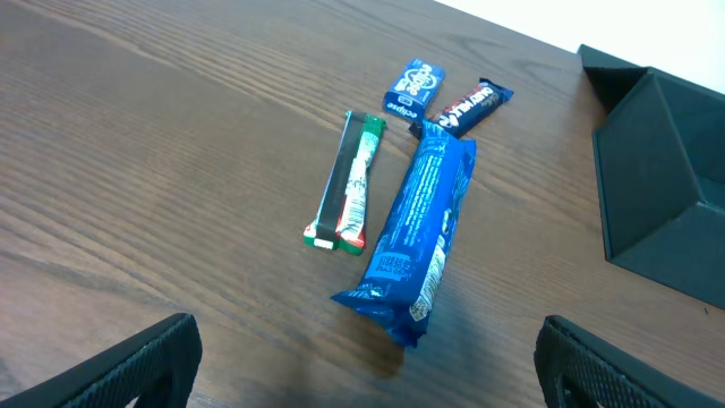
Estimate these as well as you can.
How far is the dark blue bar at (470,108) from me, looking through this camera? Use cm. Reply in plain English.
The estimated depth of the dark blue bar at (470,108) from the camera is 34.8 cm.
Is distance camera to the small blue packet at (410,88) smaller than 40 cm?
Yes
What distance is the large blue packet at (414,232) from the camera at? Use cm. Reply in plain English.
The large blue packet at (414,232) sits 21.1 cm from the camera.
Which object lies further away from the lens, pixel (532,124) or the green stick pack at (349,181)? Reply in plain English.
Of the pair pixel (532,124) and the green stick pack at (349,181), the one farther out is pixel (532,124).
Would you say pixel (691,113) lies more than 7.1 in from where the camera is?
Yes
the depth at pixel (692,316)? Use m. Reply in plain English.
Looking through the camera, pixel (692,316) is about 0.274 m away.
